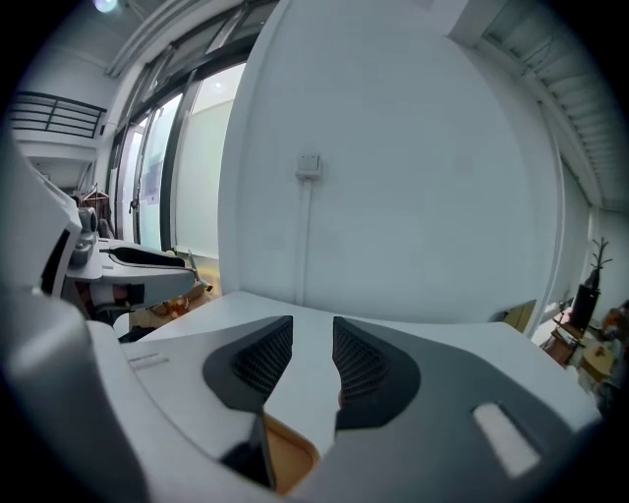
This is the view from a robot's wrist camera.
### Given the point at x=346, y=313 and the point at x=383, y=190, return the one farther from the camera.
That would be the point at x=346, y=313.

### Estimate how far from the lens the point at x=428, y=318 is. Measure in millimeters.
Depth: 492 mm.

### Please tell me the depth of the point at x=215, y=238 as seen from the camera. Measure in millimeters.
970 mm, roughly.

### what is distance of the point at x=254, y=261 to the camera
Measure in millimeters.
It's roughly 585 mm from the lens.

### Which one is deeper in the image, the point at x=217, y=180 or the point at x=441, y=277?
The farther one is the point at x=217, y=180.

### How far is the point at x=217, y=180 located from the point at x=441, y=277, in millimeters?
1371 mm or so.

